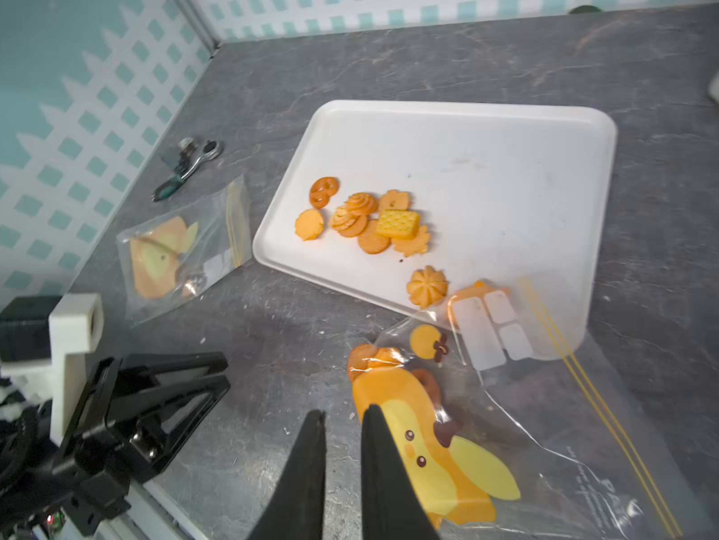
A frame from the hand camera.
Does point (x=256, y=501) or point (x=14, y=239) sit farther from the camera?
Point (x=14, y=239)
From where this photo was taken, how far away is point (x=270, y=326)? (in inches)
14.9 inches
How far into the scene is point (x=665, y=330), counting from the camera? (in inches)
11.0 inches
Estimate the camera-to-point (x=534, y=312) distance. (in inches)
12.0 inches
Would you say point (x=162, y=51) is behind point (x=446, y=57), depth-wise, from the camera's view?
Yes
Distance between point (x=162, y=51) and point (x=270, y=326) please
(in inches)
26.0 inches
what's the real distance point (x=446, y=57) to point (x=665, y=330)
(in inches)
16.3 inches
